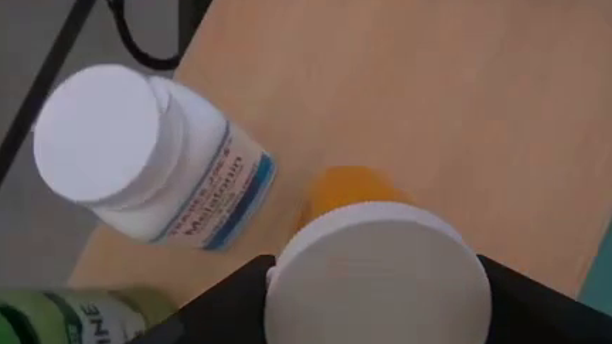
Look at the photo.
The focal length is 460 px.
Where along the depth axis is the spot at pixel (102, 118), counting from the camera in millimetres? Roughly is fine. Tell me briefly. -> 122 mm, roughly.
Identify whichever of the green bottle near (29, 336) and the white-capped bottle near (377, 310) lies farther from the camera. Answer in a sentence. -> It's the green bottle.
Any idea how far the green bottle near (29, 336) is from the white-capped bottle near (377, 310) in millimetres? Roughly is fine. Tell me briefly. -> Around 93 mm, point to point.
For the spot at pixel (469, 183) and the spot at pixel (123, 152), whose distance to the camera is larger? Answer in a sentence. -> The more distant is the spot at pixel (469, 183).
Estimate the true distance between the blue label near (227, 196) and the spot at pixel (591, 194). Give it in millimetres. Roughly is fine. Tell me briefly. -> Around 132 mm.
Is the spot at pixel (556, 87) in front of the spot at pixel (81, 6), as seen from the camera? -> Yes.
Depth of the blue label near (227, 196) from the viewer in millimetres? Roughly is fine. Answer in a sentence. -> That's 160 mm.
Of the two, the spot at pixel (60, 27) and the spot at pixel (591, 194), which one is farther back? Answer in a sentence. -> The spot at pixel (60, 27) is farther.
